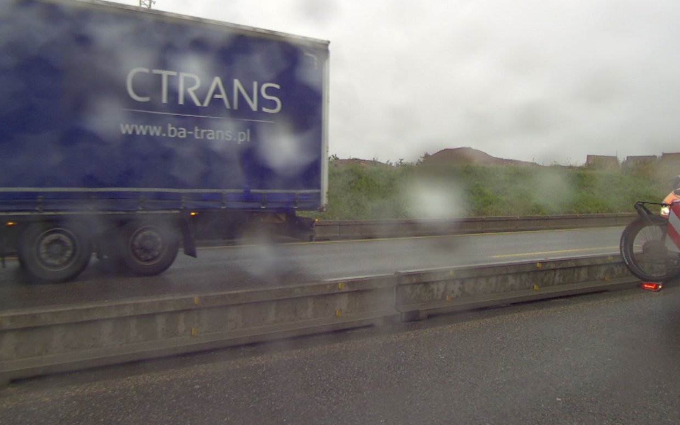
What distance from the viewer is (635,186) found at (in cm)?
571

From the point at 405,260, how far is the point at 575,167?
15.4 feet

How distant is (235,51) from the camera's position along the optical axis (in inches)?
347

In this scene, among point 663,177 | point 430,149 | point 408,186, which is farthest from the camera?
point 430,149

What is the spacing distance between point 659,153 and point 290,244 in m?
5.55

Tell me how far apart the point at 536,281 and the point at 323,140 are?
4.52 meters

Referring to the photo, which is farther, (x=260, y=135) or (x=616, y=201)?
(x=260, y=135)

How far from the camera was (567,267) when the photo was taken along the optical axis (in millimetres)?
5975

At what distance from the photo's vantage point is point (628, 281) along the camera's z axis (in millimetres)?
5755

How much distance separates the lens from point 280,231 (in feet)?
30.4

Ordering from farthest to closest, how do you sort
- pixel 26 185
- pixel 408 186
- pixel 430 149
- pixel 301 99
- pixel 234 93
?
pixel 430 149 → pixel 408 186 → pixel 301 99 → pixel 234 93 → pixel 26 185

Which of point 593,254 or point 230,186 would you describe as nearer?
point 593,254

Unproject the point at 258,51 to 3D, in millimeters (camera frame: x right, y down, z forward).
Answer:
(-1388, -2638, 9019)

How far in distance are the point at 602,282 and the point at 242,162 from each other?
5656mm

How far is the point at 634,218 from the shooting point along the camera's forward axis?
571 cm

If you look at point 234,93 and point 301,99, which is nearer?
point 234,93

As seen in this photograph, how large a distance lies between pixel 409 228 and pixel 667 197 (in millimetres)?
10036

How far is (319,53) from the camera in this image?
9.66 metres

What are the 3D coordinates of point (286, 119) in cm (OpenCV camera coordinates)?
(-94, -157, 938)

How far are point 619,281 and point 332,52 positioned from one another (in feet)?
20.2

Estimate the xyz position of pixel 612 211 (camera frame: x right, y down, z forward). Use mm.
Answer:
(2819, -21, 5798)

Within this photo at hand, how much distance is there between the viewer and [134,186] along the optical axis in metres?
8.08

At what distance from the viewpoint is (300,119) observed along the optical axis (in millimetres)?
9471
